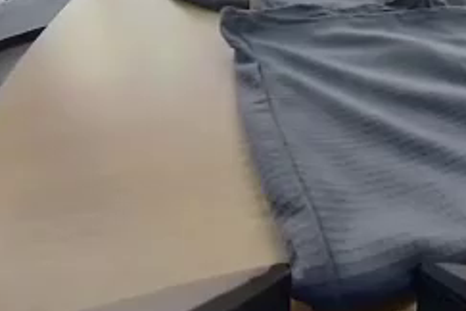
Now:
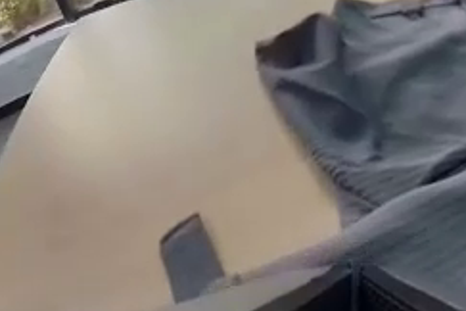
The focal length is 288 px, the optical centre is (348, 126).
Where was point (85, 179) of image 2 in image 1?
[139, 5]
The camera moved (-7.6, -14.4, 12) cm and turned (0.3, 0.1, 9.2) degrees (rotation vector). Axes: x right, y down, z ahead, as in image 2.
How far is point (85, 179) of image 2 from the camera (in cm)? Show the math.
Same point in image 1: (139, 5)
Lens distortion: too large to triangulate
Estimated depth ~ 17.3 cm
